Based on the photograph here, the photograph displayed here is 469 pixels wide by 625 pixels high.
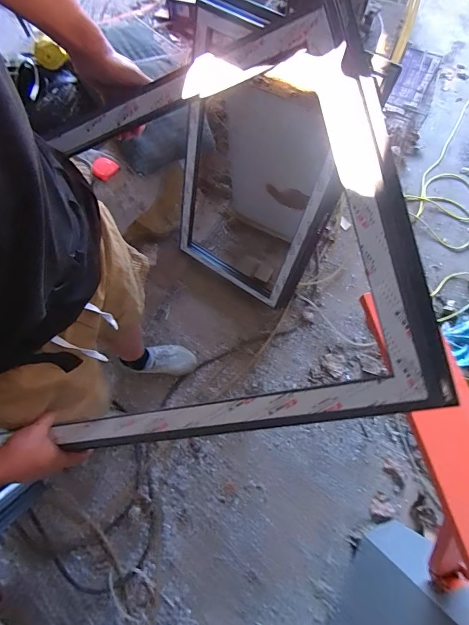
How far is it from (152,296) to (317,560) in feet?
3.707

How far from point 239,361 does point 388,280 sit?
108.6 cm

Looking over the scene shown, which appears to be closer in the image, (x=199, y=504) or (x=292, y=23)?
(x=292, y=23)

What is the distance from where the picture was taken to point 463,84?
6.147 feet

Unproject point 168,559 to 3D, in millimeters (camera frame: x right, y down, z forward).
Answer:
(-216, 818, 1329)

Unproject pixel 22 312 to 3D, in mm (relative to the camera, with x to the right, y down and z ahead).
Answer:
(-252, -4, 449)

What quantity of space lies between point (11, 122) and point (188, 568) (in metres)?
1.441

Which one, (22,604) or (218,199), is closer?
(22,604)

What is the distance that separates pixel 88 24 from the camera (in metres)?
0.486

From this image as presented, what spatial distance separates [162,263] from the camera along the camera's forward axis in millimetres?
1576

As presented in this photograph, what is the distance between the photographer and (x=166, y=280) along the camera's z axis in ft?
5.167

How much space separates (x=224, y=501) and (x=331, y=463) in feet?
1.336

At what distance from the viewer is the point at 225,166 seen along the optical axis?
170.7 centimetres

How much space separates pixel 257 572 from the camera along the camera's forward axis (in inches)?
51.21

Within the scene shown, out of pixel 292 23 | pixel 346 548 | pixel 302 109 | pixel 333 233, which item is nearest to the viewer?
pixel 292 23

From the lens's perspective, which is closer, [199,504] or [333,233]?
[199,504]

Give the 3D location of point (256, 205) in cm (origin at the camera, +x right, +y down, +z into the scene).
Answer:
(9.2, -43.9, 141.7)

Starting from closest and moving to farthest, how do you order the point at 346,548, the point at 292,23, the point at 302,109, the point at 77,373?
the point at 292,23
the point at 77,373
the point at 302,109
the point at 346,548

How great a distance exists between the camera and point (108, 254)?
707mm

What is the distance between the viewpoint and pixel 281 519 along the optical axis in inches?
52.35

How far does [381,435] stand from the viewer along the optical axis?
1.383m

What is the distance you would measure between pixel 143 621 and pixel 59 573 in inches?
12.41

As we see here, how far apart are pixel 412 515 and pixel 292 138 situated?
132.0cm
